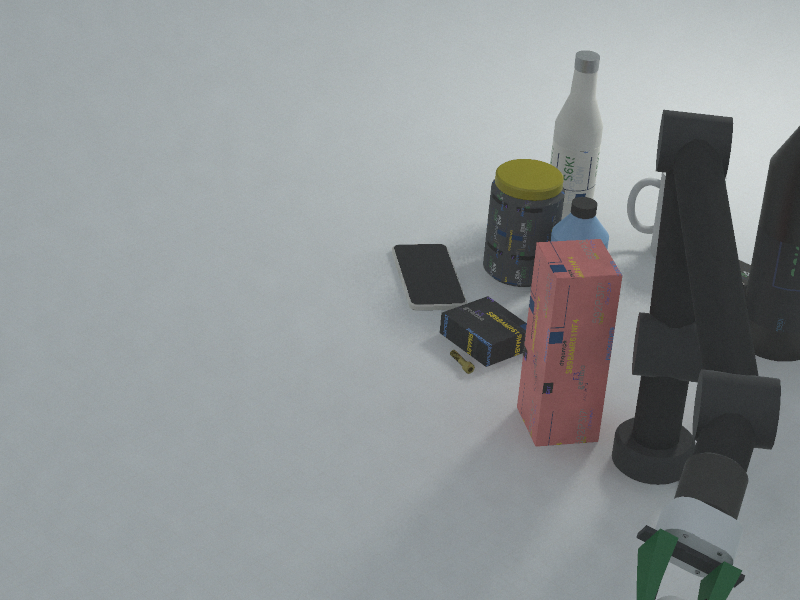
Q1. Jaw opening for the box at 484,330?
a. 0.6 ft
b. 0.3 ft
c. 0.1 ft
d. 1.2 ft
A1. b. 0.3 ft

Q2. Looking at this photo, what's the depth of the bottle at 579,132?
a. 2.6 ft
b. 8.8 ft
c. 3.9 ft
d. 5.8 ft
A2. b. 8.8 ft

